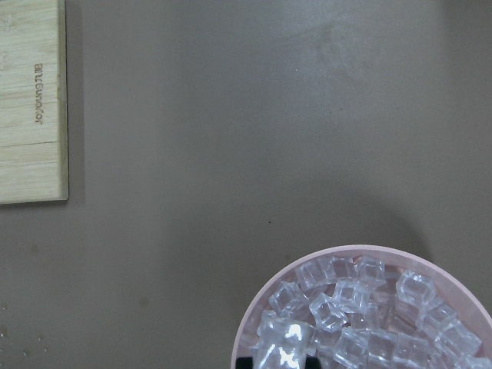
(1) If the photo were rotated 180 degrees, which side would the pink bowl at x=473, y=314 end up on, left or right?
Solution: left
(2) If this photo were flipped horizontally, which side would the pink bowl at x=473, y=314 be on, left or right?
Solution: left
